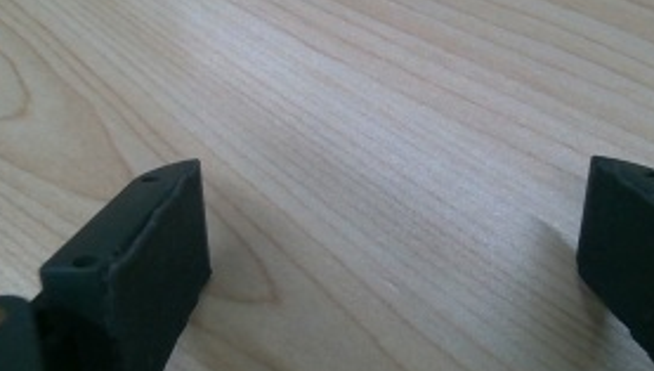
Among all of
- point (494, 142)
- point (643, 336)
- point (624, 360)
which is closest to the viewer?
point (643, 336)

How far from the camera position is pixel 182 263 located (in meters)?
0.080

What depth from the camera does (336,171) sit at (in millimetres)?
115

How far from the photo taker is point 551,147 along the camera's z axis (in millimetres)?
115

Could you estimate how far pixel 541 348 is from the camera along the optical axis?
97 millimetres

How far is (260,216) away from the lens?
0.364 ft

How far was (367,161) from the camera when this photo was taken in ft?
0.380

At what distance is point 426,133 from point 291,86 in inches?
1.36

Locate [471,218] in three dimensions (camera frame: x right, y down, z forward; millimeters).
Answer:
(31, 7, 109)

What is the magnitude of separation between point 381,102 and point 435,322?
0.052 metres

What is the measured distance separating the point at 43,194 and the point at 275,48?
0.063 meters

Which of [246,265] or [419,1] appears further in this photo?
[419,1]

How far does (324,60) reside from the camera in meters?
0.128

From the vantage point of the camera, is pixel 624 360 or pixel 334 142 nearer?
pixel 624 360

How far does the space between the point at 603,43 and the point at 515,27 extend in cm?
2.3

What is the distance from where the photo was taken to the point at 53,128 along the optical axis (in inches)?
4.82

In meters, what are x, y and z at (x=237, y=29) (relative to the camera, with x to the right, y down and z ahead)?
(-0.023, -0.041, 0.134)

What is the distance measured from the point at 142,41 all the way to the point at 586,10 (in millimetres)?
118

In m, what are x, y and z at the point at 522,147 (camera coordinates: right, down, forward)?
(0.045, -0.009, 0.115)

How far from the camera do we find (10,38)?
0.135 meters

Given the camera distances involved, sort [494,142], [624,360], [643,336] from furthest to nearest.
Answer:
[494,142] > [624,360] > [643,336]

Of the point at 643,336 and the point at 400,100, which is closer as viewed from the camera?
the point at 643,336
